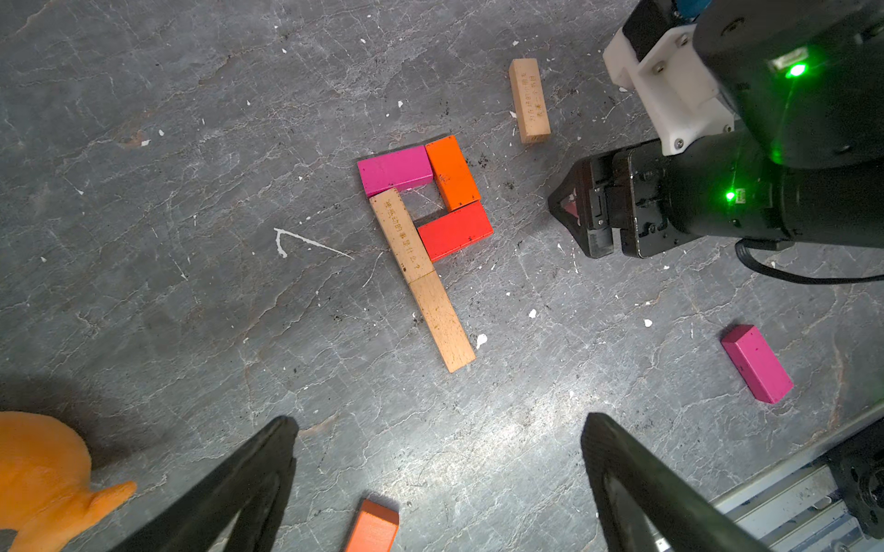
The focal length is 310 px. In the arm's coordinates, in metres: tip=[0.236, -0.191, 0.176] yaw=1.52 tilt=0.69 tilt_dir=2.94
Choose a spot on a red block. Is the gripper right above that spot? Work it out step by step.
Red block: at (455, 229)
Going straight down, the gripper lands at: (417, 373)
Offset right in the image ≈ 0.030 m
Offset up in the image ≈ 0.112 m
Image right, in the arm's axes = (cos(yaw), sin(yaw)) = (cos(1.52), sin(1.52)) = (0.051, 0.999)
Image up, in the arm's axes = (-sin(yaw), cos(yaw)) = (-0.999, 0.051)
Move = offset right × image right + offset up × image up = 0.030 × (0.051, 0.999) + 0.112 × (-0.999, 0.051) = (-0.110, 0.036) m
New position = tip + move = (0.236, -0.191) + (-0.110, 0.036) = (0.126, -0.155) m
Distance to move = √((-0.110)² + 0.036²) = 0.116 m
Lined up (within 0.02 m)? 0.116 ≥ 0.02, so no
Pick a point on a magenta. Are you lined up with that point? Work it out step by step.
Magenta: at (394, 169)
Going straight down, the gripper lands at: (417, 373)
Offset right in the image ≈ -0.022 m
Offset up in the image ≈ 0.160 m
Image right, in the arm's axes = (cos(yaw), sin(yaw)) = (cos(1.52), sin(1.52)) = (0.051, 0.999)
Image up, in the arm's axes = (-sin(yaw), cos(yaw)) = (-0.999, 0.051)
Move = offset right × image right + offset up × image up = -0.022 × (0.051, 0.999) + 0.160 × (-0.999, 0.051) = (-0.161, -0.014) m
New position = tip + move = (0.236, -0.191) + (-0.161, -0.014) = (0.075, -0.205) m
Distance to move = √((-0.161)² + (-0.014)²) = 0.162 m
Lined up (within 0.02 m)? 0.162 ≥ 0.02, so no
